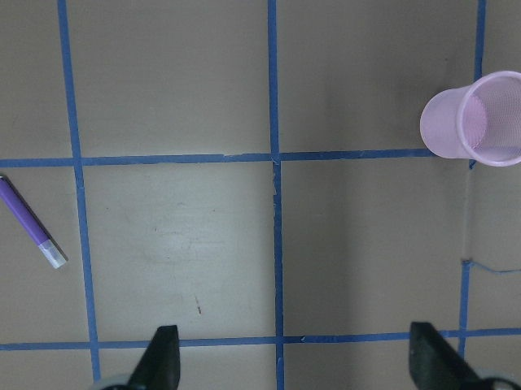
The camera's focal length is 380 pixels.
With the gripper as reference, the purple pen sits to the left.
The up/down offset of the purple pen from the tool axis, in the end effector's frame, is 11 millimeters up.
